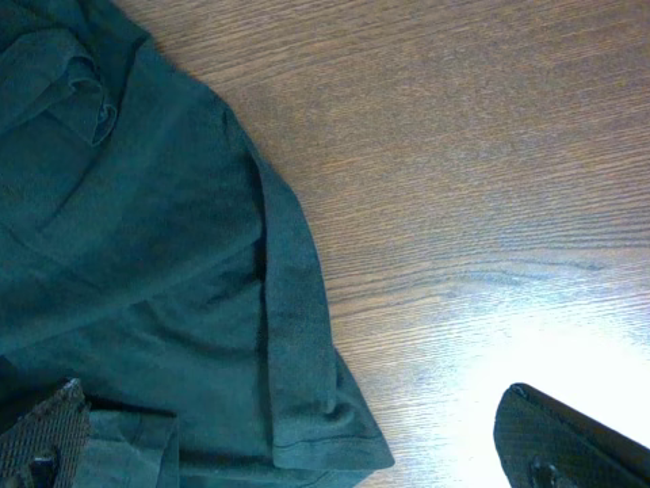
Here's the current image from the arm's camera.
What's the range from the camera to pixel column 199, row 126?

roughly 11.8in

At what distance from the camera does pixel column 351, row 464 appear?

roughly 12.5in

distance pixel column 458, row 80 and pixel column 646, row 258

roughly 6.7in

